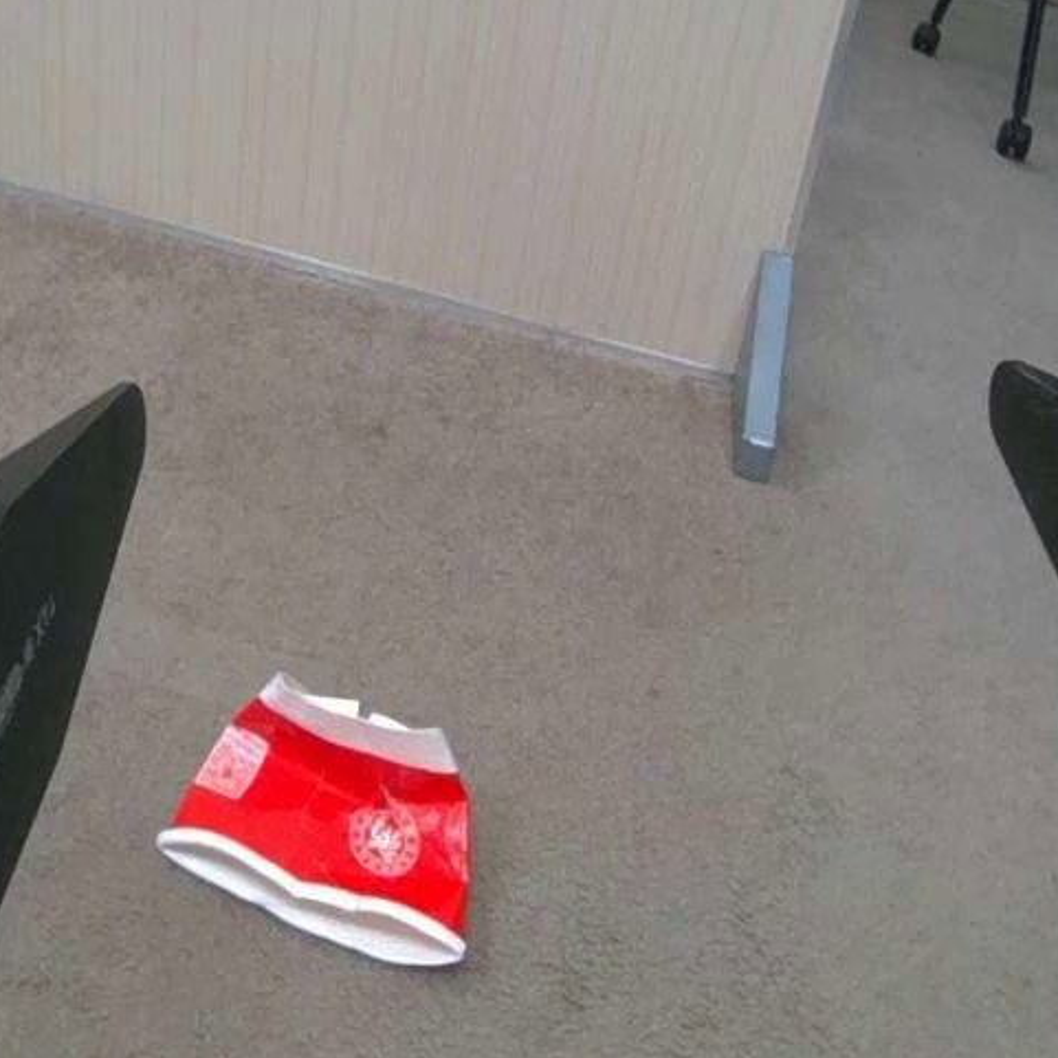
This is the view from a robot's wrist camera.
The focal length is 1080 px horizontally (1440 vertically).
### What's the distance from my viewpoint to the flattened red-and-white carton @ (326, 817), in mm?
583 mm

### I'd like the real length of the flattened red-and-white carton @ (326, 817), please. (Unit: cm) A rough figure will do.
16 cm

